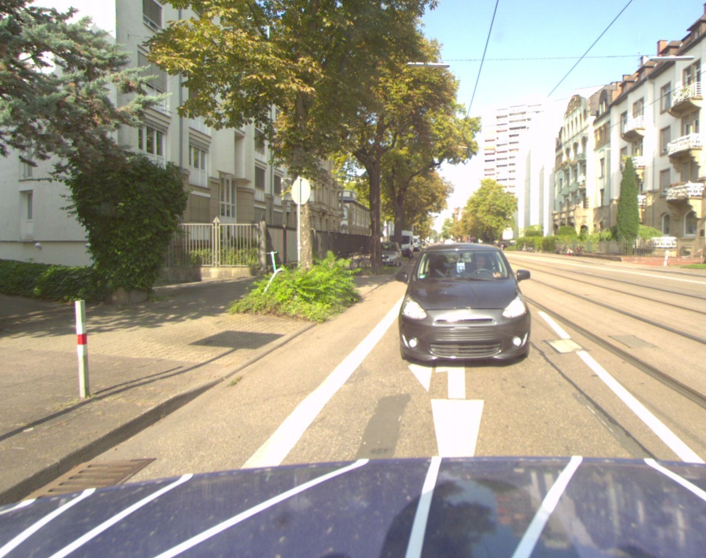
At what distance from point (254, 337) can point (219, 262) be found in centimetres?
1101

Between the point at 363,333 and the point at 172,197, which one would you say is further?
the point at 172,197

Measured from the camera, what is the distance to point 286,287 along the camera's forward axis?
9.25 m

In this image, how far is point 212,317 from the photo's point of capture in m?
9.55

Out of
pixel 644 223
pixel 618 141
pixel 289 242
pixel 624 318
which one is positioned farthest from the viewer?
pixel 618 141

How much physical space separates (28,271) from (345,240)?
22210mm

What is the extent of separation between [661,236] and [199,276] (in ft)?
98.7

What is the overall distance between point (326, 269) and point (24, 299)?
7.07 m

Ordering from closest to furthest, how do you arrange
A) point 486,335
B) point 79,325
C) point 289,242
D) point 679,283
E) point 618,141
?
point 486,335 → point 79,325 → point 679,283 → point 289,242 → point 618,141

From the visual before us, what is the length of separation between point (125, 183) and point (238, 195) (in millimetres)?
21131

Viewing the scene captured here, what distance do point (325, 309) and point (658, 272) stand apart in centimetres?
1885

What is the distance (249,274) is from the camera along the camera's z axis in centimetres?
1768

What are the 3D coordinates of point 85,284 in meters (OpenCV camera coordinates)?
(-5.77, 0.07, 10.73)

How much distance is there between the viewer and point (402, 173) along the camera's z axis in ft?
88.7

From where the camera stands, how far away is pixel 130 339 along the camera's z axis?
771 centimetres

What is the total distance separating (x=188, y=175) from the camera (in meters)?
23.1

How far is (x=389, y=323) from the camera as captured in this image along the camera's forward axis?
8699 millimetres

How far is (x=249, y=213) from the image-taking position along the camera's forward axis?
3045cm

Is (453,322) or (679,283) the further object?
(679,283)

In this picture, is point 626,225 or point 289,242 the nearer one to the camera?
point 289,242

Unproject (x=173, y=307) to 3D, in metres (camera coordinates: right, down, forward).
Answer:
(-3.96, 0.60, 10.73)

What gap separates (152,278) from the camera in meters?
10.3

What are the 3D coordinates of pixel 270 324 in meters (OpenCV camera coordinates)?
(-1.51, 0.88, 8.84)
